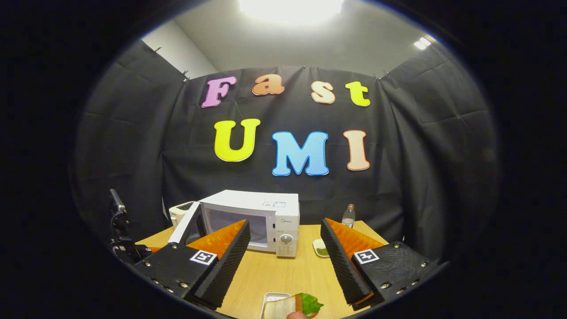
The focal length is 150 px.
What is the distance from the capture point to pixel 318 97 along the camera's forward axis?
876 mm

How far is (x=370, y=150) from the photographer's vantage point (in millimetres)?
824

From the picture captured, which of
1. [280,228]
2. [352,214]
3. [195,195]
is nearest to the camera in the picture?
[280,228]

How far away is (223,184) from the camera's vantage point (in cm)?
84.0

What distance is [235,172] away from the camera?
844 mm

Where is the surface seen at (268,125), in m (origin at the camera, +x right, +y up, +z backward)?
(-0.104, 0.261, -0.864)

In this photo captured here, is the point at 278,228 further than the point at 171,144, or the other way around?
the point at 171,144

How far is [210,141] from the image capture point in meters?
0.85

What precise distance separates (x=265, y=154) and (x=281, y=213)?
0.49 metres

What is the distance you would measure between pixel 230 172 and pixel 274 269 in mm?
669

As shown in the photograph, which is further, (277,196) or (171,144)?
(171,144)

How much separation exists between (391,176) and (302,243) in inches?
29.98

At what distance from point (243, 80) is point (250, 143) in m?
0.59

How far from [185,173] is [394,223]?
157.9cm

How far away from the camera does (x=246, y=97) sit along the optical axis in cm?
88.4

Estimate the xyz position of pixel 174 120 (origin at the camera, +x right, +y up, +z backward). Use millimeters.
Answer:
(-911, 389, -866)

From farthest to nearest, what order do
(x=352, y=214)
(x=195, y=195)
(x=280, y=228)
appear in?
(x=195, y=195) > (x=352, y=214) > (x=280, y=228)

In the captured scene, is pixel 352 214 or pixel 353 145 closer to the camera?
pixel 352 214

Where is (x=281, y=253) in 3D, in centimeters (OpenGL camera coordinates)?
(-1.3, -39.8, -44.0)

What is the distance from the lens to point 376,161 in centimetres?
81.3

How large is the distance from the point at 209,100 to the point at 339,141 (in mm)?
996

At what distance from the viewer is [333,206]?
0.81 m

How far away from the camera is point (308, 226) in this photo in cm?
74.8
